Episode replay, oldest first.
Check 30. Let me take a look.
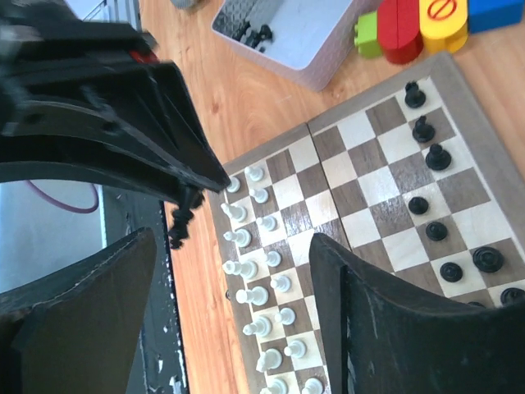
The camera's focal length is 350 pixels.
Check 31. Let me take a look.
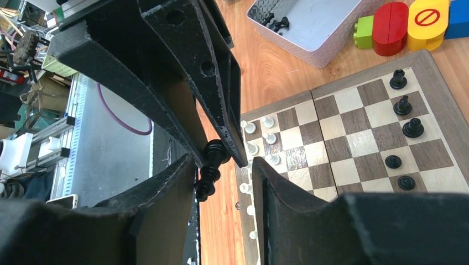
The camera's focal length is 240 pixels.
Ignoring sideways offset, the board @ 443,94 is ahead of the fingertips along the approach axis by one hundred twenty-two millimetres.
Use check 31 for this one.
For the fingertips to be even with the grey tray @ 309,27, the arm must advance three hundred eighteen millimetres.
